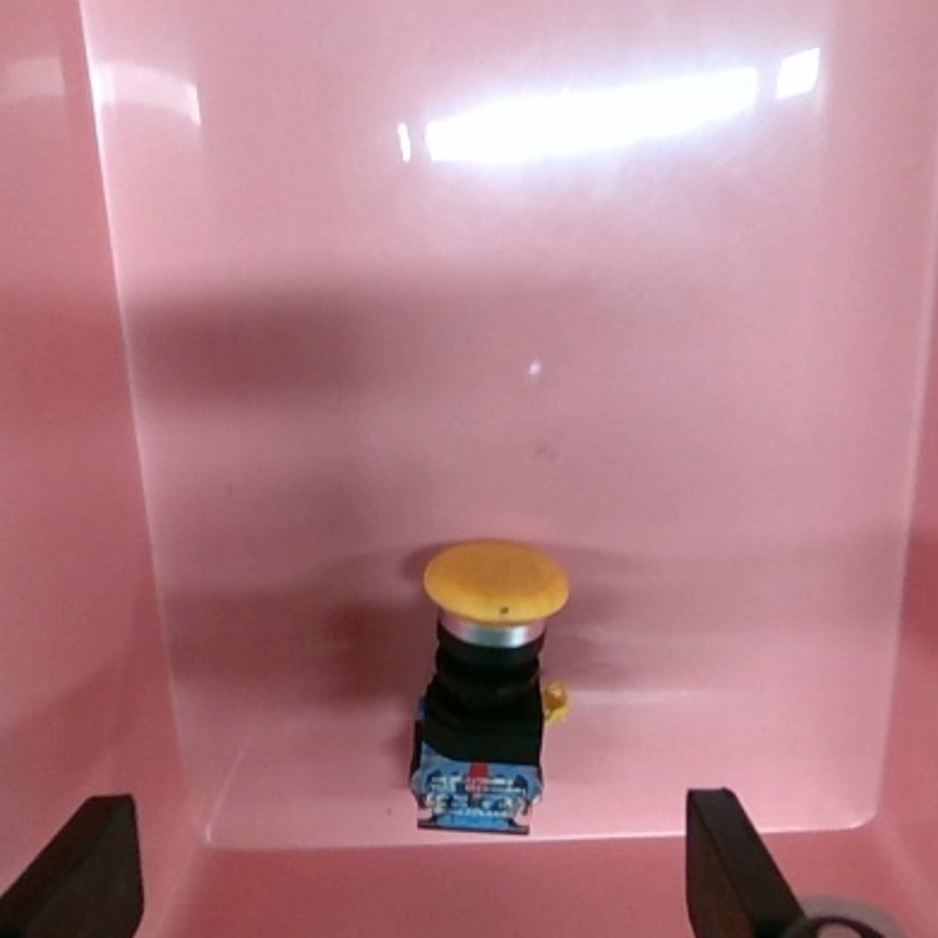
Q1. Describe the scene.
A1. A push button with a yellow cap, a black body and a blue lower part sits in a glossy pink container. Bright light reflects off the surface above it, and two dark gripper fingers show at the bottom corners.

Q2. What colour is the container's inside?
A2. The inside of the container is pink.

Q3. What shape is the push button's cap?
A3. The cap is round, like a flattened mushroom top.

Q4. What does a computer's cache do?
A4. It keeps frequently used data close at hand so it can be fetched faster.

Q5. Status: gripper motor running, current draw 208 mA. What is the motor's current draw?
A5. 208 mA

